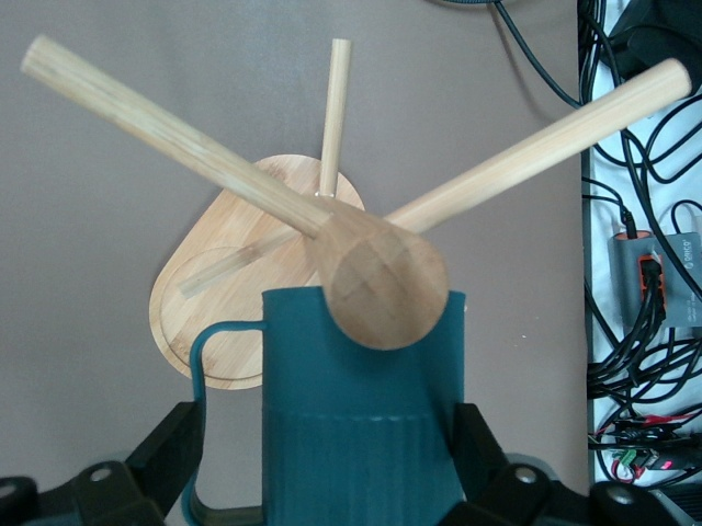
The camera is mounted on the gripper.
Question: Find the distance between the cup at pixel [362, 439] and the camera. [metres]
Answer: 0.130 m

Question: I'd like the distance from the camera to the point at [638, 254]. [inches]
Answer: 15.8 in

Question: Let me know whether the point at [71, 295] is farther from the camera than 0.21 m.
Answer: Yes

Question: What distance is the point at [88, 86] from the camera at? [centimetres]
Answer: 9.5 cm

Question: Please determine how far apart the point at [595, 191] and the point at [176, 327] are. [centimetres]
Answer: 40.6 cm

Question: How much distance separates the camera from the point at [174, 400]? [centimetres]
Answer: 38.3 cm

